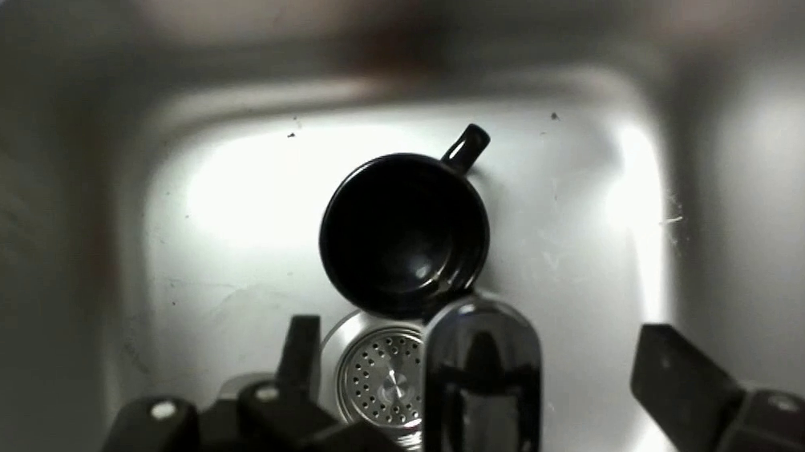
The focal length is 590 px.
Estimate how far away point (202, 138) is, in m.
0.419
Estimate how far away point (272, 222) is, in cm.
42.4
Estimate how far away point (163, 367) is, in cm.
42.7
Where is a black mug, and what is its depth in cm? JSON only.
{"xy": [406, 226], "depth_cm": 38.1}
